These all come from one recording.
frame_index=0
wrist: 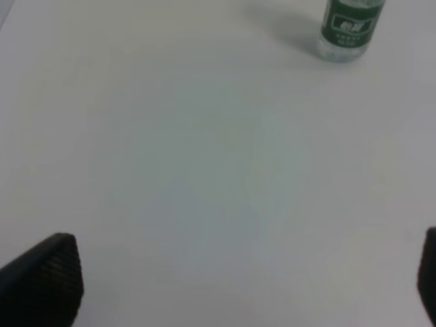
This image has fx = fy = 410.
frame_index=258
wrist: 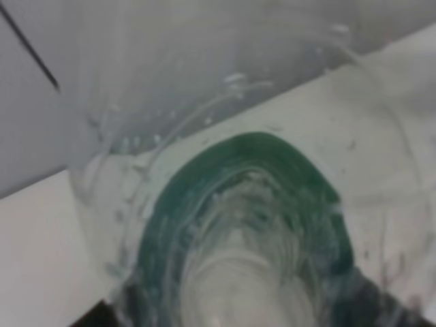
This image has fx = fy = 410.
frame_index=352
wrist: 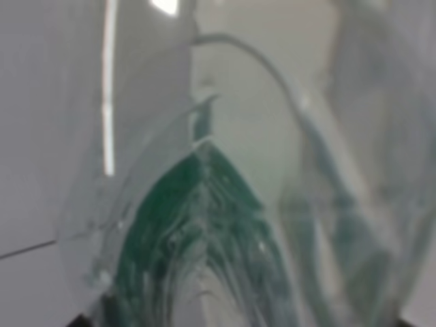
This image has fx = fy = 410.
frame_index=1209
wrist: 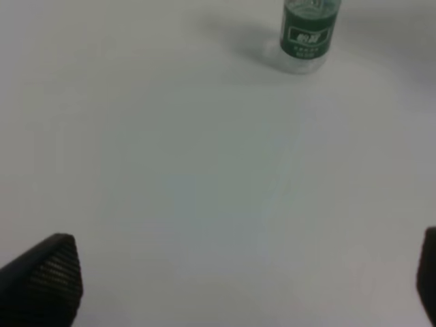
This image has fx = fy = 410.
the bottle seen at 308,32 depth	42cm
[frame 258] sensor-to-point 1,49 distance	23cm
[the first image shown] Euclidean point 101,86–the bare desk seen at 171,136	11cm
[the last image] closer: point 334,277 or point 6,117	point 334,277
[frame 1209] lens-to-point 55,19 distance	53cm
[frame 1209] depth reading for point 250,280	32cm
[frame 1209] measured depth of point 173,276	32cm
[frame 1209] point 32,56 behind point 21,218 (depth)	13cm
